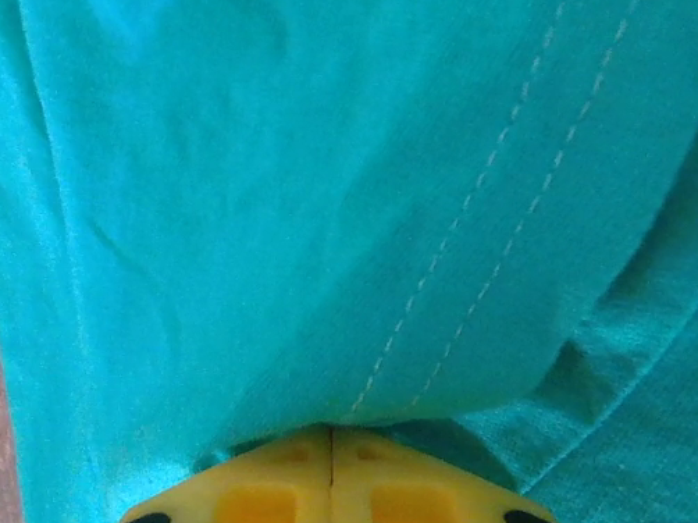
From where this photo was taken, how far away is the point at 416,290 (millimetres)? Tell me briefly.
It's roughly 78 mm from the lens.

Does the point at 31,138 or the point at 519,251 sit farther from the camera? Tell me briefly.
The point at 31,138 is the farther one.

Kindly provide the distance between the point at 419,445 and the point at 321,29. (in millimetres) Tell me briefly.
Best guess: 67 mm.

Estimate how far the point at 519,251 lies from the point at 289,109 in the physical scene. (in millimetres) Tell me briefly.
Around 41 mm, point to point.

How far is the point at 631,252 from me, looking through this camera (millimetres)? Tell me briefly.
That's 67 mm.

